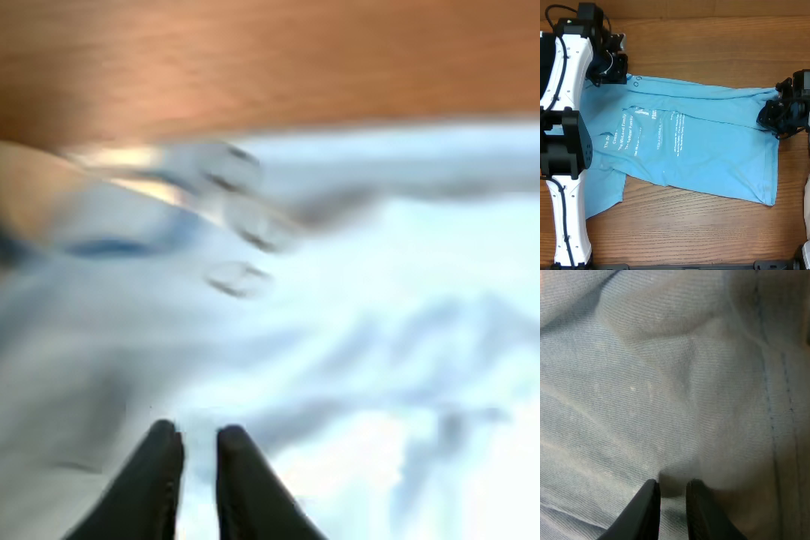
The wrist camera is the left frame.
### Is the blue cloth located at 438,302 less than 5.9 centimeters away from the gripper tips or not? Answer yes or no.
no

